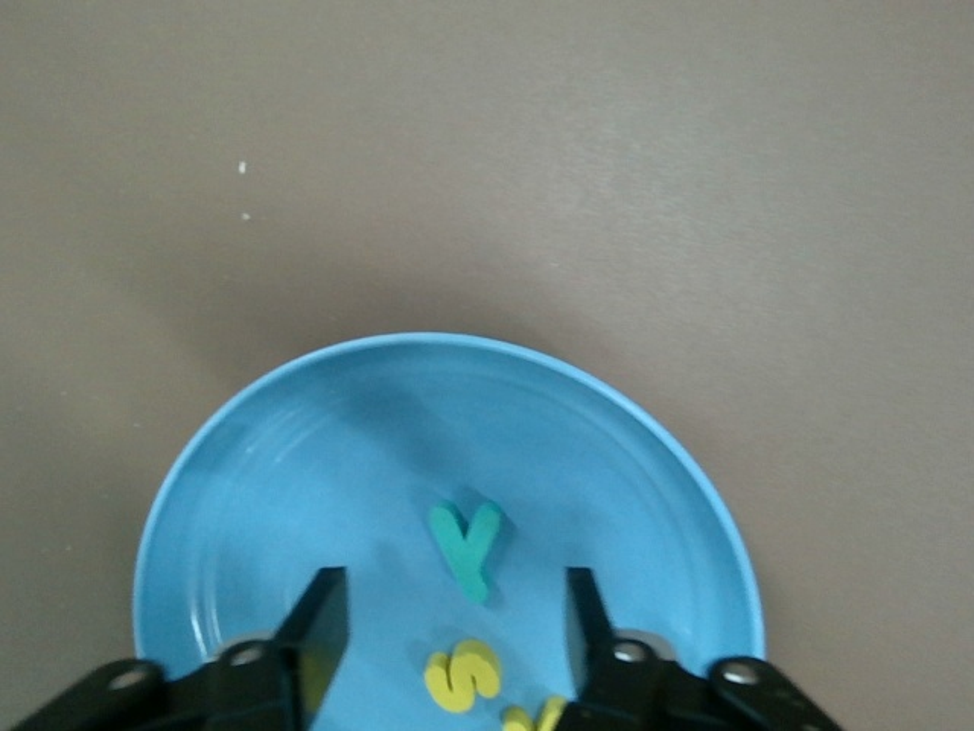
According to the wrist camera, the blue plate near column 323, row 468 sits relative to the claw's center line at 27 millimetres up.
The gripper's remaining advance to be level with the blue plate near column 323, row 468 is 36 millimetres.
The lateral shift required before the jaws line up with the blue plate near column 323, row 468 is 46 millimetres to the left.
